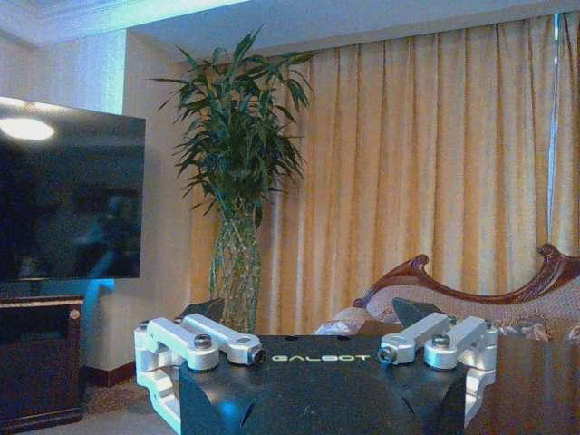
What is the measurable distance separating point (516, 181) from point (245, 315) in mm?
1825

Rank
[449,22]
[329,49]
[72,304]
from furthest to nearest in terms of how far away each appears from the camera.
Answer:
[329,49]
[449,22]
[72,304]

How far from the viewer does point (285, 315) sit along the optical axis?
2.620 m

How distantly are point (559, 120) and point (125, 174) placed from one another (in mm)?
2552

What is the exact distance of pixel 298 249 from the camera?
257.8 cm

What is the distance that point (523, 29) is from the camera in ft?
7.117

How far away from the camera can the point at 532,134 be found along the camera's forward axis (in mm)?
2117

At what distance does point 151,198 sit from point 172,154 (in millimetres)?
385

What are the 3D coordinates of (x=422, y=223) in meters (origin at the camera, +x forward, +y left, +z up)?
(2.317, -0.849, -0.008)

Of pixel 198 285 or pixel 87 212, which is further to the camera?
pixel 198 285

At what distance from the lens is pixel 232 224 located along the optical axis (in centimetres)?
203.5

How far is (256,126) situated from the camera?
1.909m

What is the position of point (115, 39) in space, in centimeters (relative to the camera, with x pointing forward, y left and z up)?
(229.5, 114.8, 118.8)

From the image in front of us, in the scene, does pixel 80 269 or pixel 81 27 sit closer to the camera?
pixel 80 269

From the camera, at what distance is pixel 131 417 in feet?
6.128

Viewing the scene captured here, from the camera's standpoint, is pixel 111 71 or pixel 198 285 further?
pixel 198 285

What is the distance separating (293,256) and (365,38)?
5.203ft

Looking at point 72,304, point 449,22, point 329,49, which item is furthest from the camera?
point 329,49

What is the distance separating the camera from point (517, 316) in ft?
5.042

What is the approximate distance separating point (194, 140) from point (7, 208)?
98.4 centimetres

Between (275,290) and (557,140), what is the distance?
2.028m

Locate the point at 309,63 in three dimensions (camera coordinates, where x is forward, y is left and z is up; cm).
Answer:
(262.0, -12.8, 116.7)

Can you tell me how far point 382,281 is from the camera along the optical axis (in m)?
1.888
